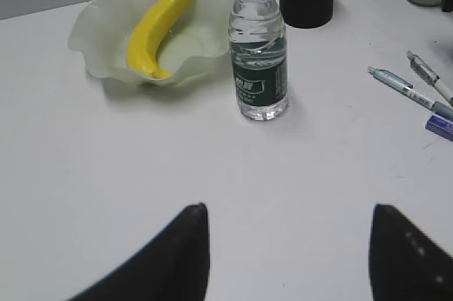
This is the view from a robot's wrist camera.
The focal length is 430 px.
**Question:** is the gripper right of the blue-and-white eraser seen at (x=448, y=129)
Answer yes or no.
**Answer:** no

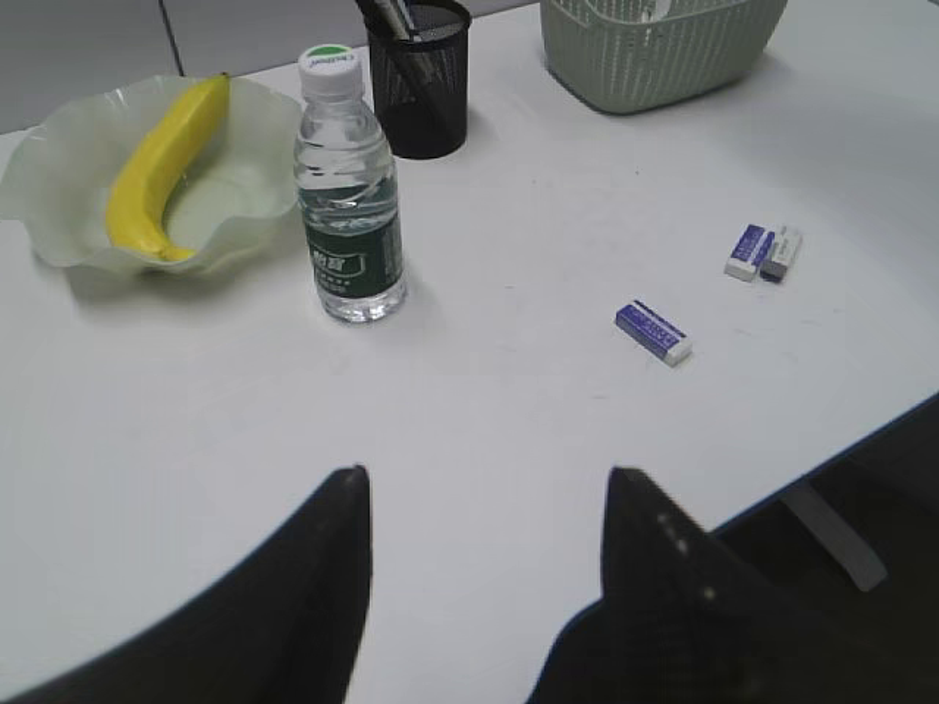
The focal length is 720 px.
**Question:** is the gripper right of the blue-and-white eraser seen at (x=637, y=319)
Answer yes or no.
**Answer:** no

